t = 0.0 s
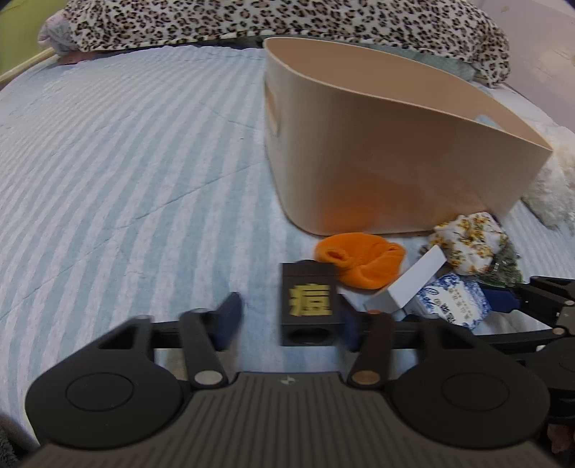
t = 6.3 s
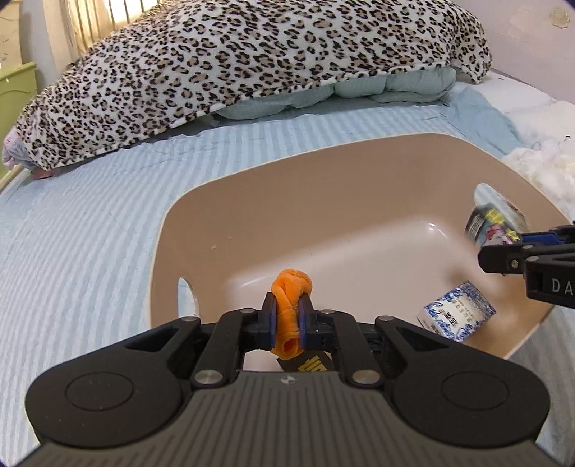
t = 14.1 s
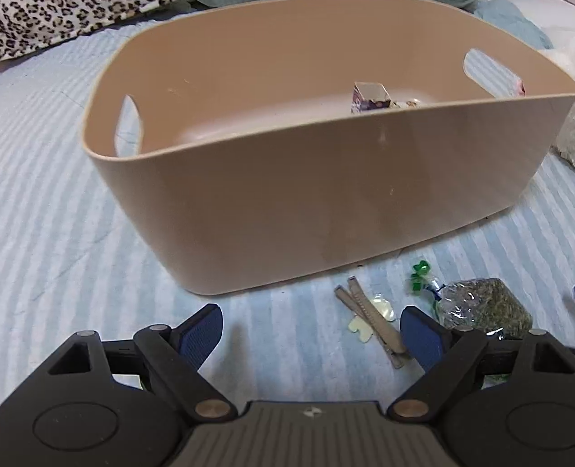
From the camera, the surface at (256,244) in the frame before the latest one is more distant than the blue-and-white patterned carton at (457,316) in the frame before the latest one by 0.07 m.
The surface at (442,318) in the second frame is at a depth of 0.19 m.
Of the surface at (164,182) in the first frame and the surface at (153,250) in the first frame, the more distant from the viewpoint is the surface at (164,182) in the first frame.
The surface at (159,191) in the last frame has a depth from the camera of 0.12 m.
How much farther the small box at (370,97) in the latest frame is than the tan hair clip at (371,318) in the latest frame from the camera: 0.07 m.
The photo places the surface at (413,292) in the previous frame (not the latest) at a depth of 0.24 m.
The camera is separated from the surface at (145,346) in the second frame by 0.07 m.
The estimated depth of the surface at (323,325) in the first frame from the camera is 0.12 m.
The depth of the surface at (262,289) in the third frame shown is 0.20 m.
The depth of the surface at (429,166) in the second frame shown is 0.26 m.
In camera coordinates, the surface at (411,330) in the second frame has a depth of 0.08 m.
